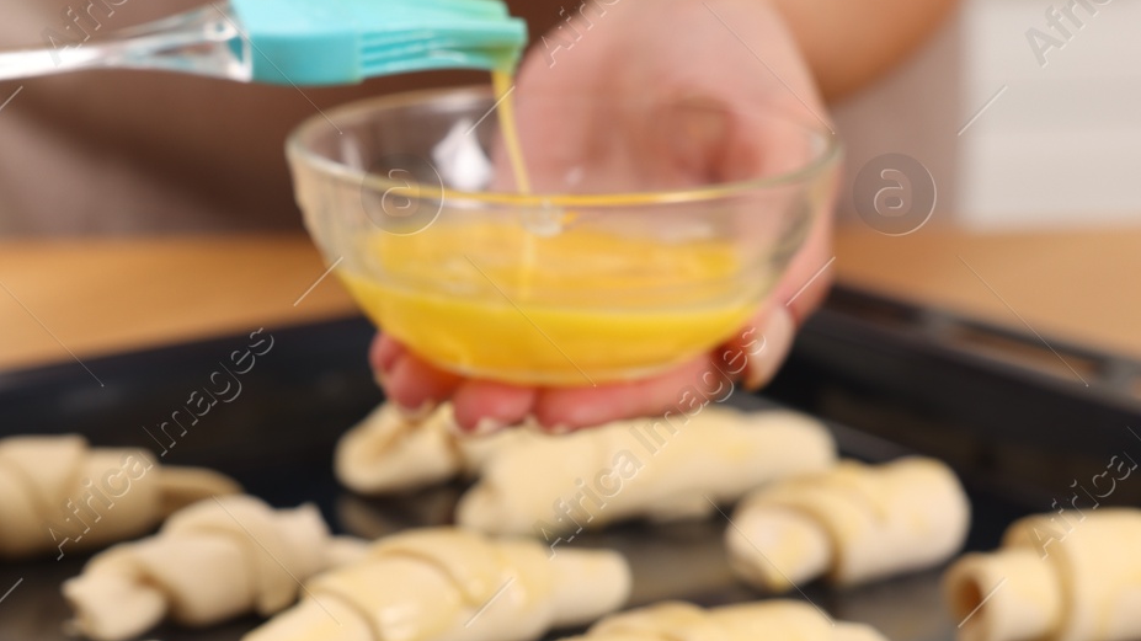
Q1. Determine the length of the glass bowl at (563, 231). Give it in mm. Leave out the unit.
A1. 110

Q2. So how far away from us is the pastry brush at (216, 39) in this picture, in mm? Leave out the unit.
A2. 618

